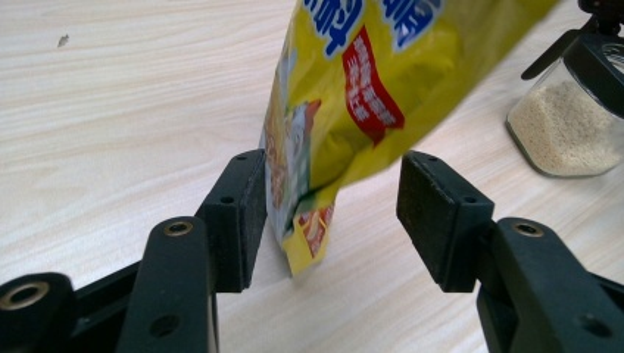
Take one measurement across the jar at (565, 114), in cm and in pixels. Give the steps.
True span: about 9.4 cm
Endpoints: (565, 50), (565, 175)
Apparent span = 175 - 50 = 125 px
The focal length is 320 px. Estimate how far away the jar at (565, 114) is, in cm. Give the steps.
Distance from the camera = focal length * true span / apparent span = 320 * 9.4 / 125 = 24.1 cm
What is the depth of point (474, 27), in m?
0.062
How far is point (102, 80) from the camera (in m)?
0.230
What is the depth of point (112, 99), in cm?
22.1
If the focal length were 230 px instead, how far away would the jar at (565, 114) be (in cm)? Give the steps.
Distance from the camera = focal length * true span / apparent span = 230 * 9.4 / 125 = 17.3 cm
